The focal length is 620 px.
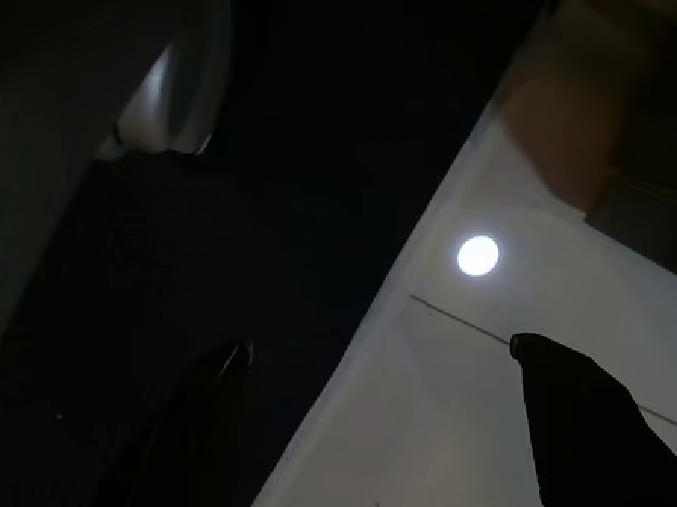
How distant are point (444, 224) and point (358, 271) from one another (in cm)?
10.7

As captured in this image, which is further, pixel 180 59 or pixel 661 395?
pixel 661 395

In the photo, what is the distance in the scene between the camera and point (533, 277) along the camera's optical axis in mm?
678

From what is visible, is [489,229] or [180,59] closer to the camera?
[180,59]

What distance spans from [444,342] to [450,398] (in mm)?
73

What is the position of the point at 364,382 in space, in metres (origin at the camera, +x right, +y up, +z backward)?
(0.029, -0.146, -0.696)

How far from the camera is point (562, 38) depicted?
605 mm

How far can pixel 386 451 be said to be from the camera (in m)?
0.727

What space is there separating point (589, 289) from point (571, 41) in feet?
0.878

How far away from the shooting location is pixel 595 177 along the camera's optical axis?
2.124 feet

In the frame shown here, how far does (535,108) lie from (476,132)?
0.209 feet

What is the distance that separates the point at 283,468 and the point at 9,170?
65.6 centimetres

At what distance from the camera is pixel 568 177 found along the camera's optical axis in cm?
64.6

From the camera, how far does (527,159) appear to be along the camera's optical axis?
0.638 meters

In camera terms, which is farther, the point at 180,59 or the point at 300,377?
the point at 300,377

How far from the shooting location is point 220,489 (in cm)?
8.6

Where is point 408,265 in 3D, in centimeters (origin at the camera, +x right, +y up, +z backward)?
(7.5, -1.3, -66.5)

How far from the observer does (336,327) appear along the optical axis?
0.652m

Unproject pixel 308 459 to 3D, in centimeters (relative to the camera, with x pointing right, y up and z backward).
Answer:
(-3.6, -24.1, -71.9)

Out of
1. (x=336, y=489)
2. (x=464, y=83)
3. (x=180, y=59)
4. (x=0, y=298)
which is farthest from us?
(x=336, y=489)

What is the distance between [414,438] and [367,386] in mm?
91

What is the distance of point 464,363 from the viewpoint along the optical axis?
0.701 meters

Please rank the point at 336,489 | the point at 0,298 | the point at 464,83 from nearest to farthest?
the point at 0,298 → the point at 464,83 → the point at 336,489
